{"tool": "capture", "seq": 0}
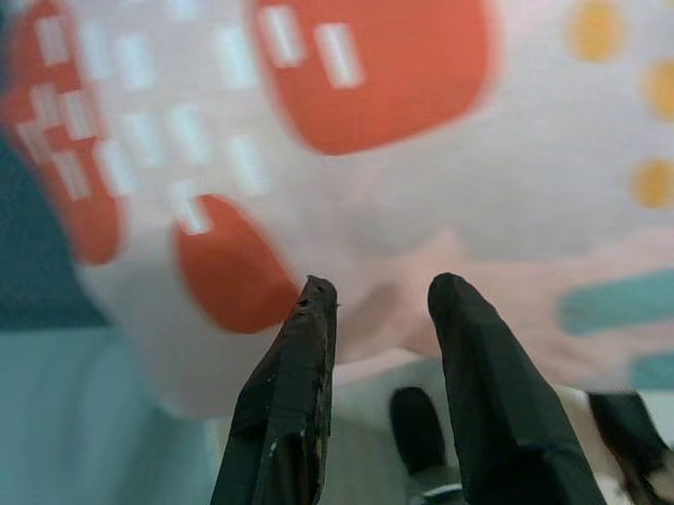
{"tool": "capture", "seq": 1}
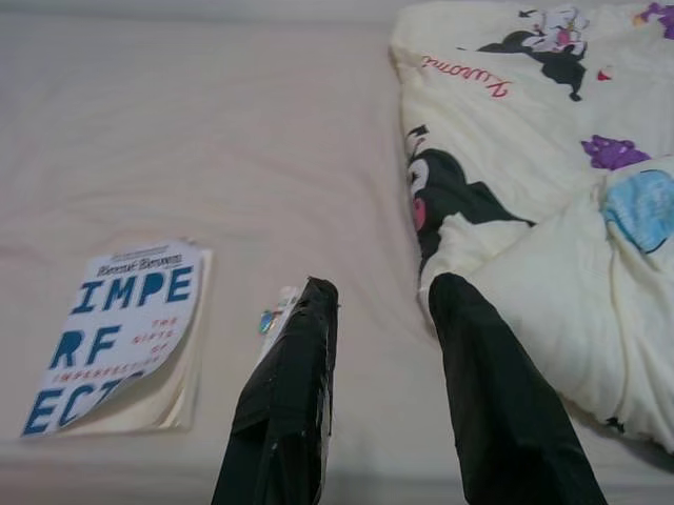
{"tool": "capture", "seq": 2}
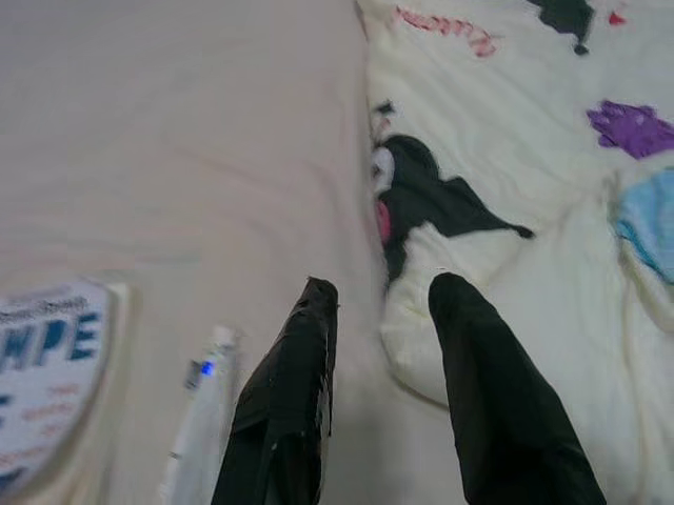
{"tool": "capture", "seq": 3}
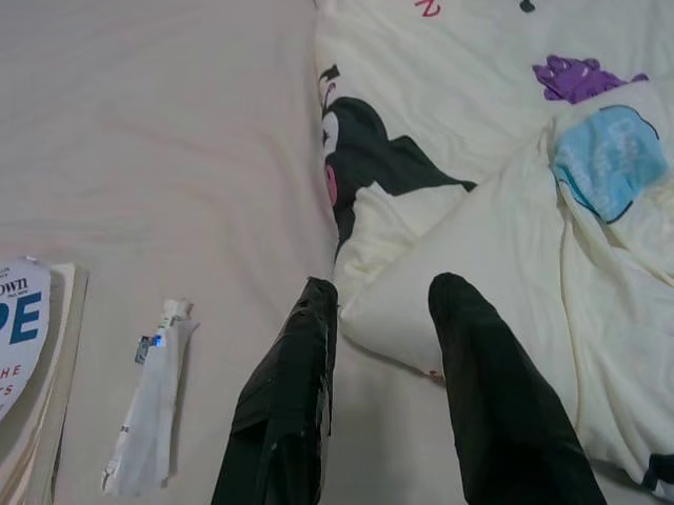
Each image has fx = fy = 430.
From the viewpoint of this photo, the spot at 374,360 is 22.0 cm away.
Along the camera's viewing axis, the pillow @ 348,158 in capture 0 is 11.7 cm out.
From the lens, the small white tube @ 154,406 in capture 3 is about 20.8 cm away.
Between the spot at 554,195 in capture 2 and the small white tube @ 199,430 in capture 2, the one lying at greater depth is the spot at 554,195 in capture 2.
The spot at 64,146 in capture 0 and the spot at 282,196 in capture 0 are 7.5 cm apart.
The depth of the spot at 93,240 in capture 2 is 28.1 cm.
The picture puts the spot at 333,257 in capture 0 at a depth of 13.1 cm.
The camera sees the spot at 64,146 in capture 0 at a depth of 13.4 cm.
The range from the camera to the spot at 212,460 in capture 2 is 20.7 cm.
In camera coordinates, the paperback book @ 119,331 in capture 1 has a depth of 27.2 cm.
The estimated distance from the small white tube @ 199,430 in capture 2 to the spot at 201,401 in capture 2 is 1.4 cm.
